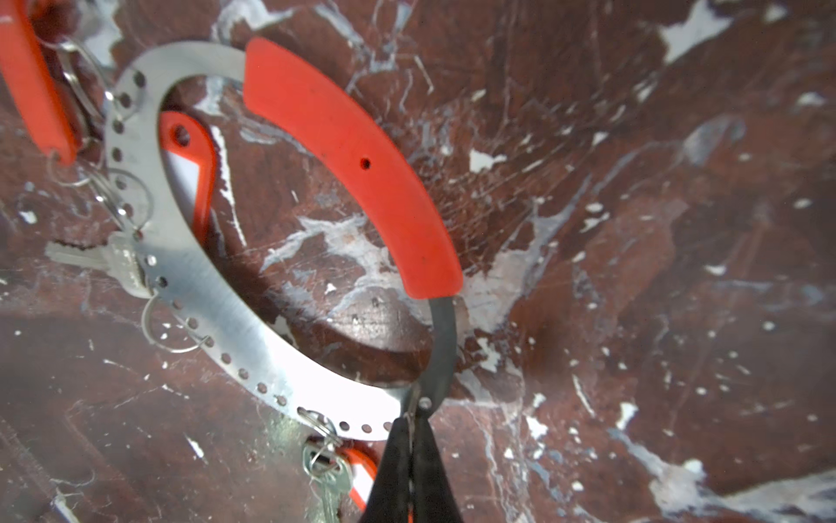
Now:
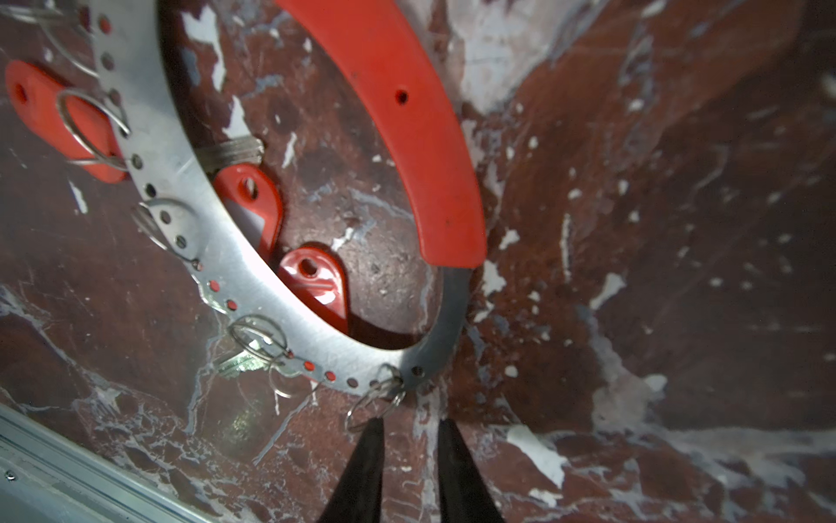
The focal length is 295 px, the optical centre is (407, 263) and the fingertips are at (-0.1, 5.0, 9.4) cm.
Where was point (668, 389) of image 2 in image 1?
[706, 469]
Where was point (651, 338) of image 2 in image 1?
[674, 438]
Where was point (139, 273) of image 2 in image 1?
[253, 487]
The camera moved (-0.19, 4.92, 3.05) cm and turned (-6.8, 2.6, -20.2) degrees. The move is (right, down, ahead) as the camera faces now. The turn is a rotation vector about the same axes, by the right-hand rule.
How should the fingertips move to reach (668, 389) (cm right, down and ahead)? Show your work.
Match in image 1: (706, 469)
Lens distortion: small
With the camera's turn undone = (706, 469) rotated by (6.8, -2.6, 20.2) degrees = (585, 490)
Parallax in y = 490 - 389 = 101 px
Pixels from centre = 490 - 263 = 227 px
Depth = (focal length * move down - pixels from centre * move ahead) / parallax = (295 * 4.92 - 227 * 3.05) / 101 = (1451.4 - 692.35) / 101 = 759.05 / 101 = 7.5 cm
Right of the camera ~ 6.7 cm
Down from the camera ~ 3.0 cm
From the fingertips = (right, down, depth) - fingertips = (6.7, 3.0, 7.5) - (-0.1, 5.0, 9.4) = (6.8, -2.0, -1.9) cm
Between the fingers? no
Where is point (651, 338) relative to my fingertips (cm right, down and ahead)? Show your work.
Match in image 1: (674, 438)
Lens distortion: small
With the camera's turn undone = (674, 438) rotated by (6.8, -2.6, 20.2) degrees = (571, 458)
Parallax in y = 458 - 338 = 120 px
Pixels from centre = 458 - 263 = 195 px
Depth = (focal length * move down - pixels from centre * move ahead) / parallax = (295 * 4.92 - 195 * 3.05) / 120 = (1451.4 - 594.75) / 120 = 856.65 / 120 = 7.1 cm
Right of the camera = (x - centre x) * depth / focal length = (651 - 407) * 7.1 / 295 = 5.9 cm
Down from the camera = (y - centre y) * depth / focal length = (338 - 263) * 7.1 / 295 = 1.8 cm
From the fingertips = (right, down, depth) - fingertips = (5.9, 1.8, 7.1) - (-0.1, 5.0, 9.4) = (6.0, -3.2, -2.3) cm
Between the fingers? no
